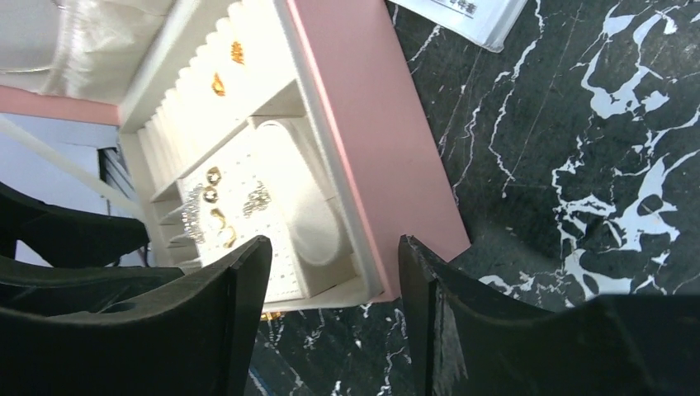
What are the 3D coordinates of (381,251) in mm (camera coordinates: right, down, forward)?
(12, 20, 143)

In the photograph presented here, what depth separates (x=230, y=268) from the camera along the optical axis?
0.104 metres

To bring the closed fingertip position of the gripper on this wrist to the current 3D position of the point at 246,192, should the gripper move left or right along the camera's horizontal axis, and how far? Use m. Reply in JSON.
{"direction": "left", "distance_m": 0.050}

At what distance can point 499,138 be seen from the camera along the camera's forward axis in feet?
0.587

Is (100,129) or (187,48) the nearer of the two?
(187,48)

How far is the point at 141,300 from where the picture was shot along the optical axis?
0.081 meters

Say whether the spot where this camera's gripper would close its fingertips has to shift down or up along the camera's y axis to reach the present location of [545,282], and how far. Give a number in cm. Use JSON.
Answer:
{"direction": "down", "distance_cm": 2.3}

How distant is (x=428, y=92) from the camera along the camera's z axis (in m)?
0.199

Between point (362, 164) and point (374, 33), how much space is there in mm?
80

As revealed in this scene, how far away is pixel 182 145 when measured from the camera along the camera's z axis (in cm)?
25.8

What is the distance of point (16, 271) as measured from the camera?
184mm

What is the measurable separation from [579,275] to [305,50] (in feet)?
0.527

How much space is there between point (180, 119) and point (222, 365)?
0.683ft

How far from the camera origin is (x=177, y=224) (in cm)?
29.0

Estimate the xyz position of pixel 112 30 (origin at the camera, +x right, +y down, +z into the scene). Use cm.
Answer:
(-14.0, -10.1, 20.8)

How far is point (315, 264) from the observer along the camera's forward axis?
156 mm

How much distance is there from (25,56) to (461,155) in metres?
0.276

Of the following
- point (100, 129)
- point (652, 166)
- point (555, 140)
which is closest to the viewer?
point (652, 166)

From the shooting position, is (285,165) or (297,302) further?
(297,302)

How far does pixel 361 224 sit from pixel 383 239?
0.037 feet

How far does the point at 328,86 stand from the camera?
0.148 metres

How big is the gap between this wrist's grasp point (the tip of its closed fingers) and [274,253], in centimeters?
5.3

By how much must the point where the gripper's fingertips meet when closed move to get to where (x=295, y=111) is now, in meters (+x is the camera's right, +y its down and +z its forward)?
(-0.019, -0.062, 0.027)

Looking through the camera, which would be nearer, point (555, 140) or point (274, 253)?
point (555, 140)

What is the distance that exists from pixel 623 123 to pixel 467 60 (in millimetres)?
75

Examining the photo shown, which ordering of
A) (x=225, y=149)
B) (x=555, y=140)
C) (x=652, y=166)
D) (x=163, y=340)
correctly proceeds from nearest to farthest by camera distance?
(x=163, y=340)
(x=652, y=166)
(x=555, y=140)
(x=225, y=149)

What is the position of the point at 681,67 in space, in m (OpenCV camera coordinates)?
(0.122, -0.050, 0.131)
